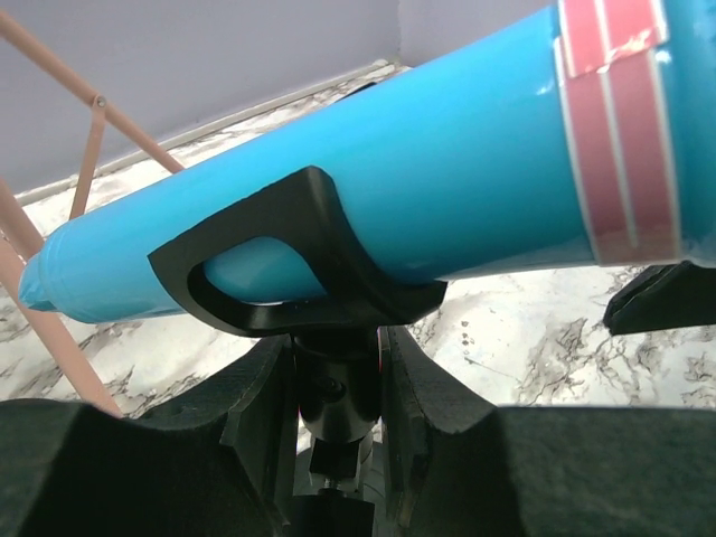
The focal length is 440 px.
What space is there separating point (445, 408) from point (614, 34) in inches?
2.29

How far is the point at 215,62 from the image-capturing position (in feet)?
1.895

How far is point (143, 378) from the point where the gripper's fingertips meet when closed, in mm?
242

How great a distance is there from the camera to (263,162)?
0.077 meters

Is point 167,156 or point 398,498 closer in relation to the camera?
point 398,498

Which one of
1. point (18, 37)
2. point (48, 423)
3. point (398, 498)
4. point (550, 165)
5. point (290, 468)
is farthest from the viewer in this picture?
point (18, 37)

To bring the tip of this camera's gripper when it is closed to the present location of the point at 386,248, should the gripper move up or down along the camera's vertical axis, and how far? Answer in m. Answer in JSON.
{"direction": "up", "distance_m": 0.023}

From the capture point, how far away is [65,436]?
0.033m

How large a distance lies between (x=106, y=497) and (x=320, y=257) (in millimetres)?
42

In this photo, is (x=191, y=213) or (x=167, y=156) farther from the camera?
(x=167, y=156)

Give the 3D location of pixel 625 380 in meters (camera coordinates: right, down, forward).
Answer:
(0.196, 0.079, 0.322)

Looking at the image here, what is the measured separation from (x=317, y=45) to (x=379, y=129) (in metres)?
0.693

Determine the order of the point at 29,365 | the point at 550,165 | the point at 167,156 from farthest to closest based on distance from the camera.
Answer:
the point at 167,156
the point at 29,365
the point at 550,165

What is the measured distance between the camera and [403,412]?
7.5 cm

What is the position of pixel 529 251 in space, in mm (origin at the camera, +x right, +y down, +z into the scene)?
(24, -3, 63)

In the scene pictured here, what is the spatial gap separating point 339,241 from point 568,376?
0.313 meters

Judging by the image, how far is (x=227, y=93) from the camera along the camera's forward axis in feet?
2.005

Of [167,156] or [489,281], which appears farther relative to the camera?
[167,156]

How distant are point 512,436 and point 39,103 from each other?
1.971 feet

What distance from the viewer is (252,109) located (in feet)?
2.060

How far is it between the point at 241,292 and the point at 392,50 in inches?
31.67

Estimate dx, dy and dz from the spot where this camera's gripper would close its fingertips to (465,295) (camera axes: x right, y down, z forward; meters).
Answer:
(0.097, 0.000, 0.232)

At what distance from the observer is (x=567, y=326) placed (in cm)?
35.7

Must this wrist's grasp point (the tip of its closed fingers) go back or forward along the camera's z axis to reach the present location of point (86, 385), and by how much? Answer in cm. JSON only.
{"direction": "forward", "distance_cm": 10.3}

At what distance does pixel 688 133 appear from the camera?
47 millimetres

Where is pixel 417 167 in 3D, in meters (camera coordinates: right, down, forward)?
(0.008, -0.015, 0.061)

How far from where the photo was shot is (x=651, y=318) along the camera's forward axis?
15.0cm
